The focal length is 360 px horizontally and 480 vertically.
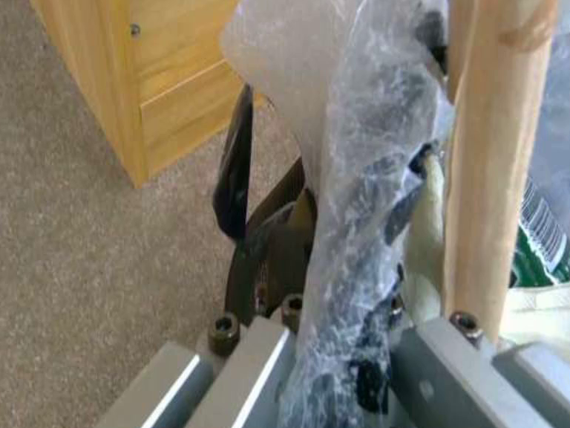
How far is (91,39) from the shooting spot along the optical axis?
31.5 cm

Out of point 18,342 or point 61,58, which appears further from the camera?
point 61,58

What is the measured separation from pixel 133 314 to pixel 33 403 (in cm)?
8.9

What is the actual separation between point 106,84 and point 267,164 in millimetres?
186

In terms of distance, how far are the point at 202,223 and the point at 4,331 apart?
0.606 ft

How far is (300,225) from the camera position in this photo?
0.419ft

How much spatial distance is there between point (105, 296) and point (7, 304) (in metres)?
0.077

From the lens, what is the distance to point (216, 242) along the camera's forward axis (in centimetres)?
37.9

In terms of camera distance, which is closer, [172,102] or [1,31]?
[172,102]

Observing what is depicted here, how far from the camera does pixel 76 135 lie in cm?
38.7

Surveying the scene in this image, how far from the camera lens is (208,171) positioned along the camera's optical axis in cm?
41.1

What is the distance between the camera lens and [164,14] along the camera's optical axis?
36.0 cm

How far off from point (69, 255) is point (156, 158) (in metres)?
0.107

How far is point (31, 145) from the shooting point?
1.217ft

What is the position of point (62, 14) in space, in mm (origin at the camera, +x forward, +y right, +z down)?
(355, -221, -148)

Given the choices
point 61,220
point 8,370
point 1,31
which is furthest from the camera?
point 1,31

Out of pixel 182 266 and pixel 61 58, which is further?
pixel 61 58

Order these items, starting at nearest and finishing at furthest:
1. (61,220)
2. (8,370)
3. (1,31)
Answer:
1. (8,370)
2. (61,220)
3. (1,31)

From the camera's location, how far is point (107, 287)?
0.333 m

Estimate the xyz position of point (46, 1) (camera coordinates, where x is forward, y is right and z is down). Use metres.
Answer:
(0.384, -0.257, -0.171)

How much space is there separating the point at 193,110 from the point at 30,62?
0.209 meters

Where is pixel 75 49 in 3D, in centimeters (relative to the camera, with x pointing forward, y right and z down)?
(36.5, -21.4, -12.6)

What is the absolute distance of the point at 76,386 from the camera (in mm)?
295
